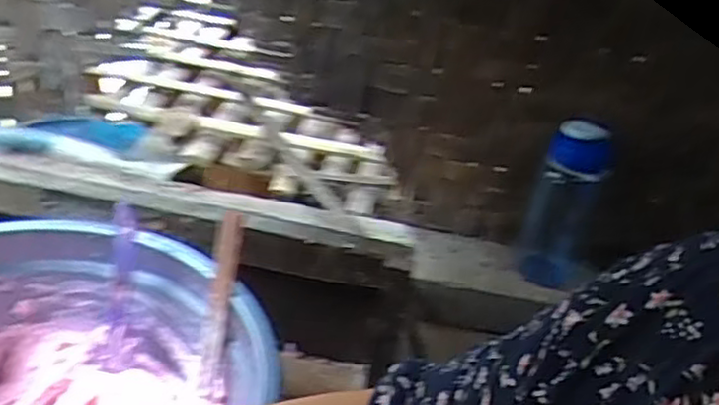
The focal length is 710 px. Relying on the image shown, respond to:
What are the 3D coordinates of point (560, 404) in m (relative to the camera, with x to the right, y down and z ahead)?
(0.078, 0.078, 0.272)

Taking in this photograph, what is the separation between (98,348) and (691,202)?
663mm

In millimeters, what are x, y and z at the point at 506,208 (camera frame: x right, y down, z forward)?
(180, 8, 865)

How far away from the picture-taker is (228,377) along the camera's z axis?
65.8 cm

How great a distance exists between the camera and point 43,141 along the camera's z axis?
0.94m

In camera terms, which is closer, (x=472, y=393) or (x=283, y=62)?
(x=472, y=393)

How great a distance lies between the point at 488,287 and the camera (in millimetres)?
817

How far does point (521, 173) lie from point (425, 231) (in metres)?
0.14

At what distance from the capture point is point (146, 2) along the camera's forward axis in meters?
0.83

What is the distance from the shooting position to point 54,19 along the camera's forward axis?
0.86 m

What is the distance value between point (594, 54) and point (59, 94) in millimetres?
679

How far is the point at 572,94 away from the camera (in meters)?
0.75

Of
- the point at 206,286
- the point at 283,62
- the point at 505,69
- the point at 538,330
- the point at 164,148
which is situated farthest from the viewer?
the point at 164,148

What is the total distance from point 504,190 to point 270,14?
0.34m

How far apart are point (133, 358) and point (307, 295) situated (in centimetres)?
19.2

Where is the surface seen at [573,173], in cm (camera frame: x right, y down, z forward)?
(22.8, -3.1, 75.1)

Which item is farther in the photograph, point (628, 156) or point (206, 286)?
point (628, 156)

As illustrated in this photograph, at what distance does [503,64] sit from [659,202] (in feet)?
0.79

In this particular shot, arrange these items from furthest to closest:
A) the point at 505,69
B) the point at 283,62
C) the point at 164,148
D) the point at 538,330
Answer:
the point at 164,148, the point at 283,62, the point at 505,69, the point at 538,330

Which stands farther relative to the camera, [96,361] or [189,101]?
[189,101]

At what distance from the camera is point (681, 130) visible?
734 millimetres

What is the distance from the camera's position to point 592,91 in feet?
2.43

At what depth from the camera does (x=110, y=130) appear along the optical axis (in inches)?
37.43
